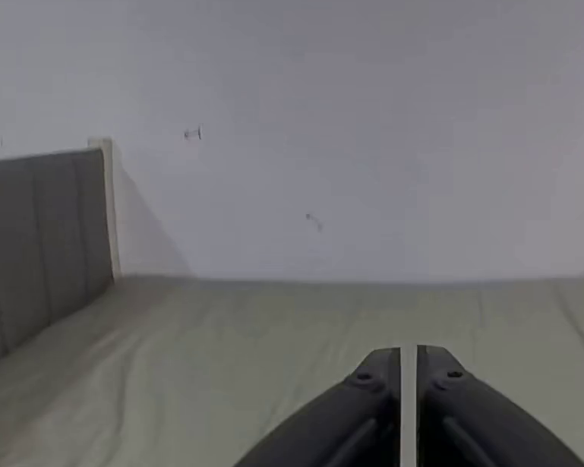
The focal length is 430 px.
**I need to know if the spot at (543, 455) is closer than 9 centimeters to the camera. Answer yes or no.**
Yes

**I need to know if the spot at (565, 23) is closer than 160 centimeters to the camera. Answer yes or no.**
Yes

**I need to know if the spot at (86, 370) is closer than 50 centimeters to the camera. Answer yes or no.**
No

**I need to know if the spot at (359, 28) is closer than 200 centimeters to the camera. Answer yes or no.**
Yes

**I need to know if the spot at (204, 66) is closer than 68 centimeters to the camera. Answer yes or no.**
No

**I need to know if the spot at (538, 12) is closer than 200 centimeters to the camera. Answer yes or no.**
Yes

